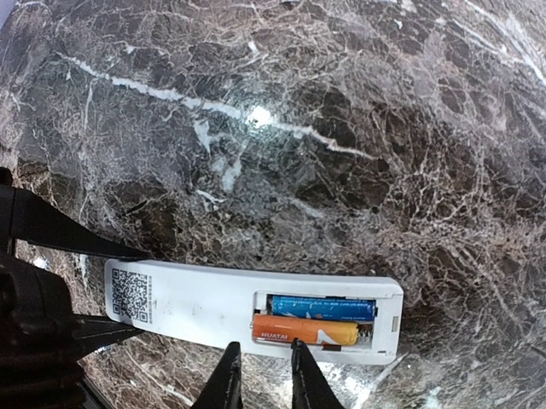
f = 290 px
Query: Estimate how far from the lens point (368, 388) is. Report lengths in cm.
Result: Somewhere near 12.2 cm.
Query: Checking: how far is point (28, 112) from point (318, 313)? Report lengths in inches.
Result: I'd say 11.6 in.
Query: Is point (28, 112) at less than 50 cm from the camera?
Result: Yes.
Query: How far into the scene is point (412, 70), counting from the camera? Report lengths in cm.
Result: Approximately 12.2 cm.
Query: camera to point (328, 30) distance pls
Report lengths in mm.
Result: Close to 134 mm.
